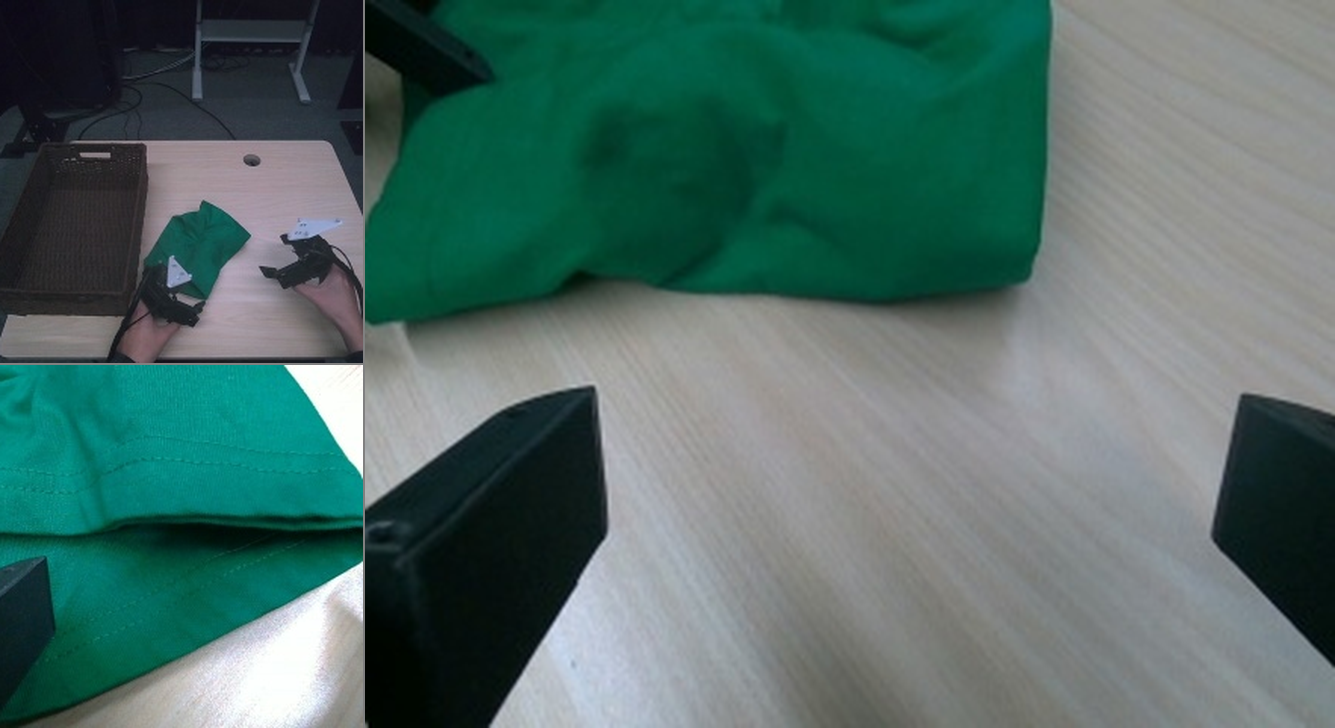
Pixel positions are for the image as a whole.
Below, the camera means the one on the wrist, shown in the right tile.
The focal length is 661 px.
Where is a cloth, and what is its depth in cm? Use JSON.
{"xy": [762, 137], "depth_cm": 16.6}
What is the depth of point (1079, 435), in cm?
16.6
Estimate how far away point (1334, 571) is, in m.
0.07
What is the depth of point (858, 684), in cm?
14.0
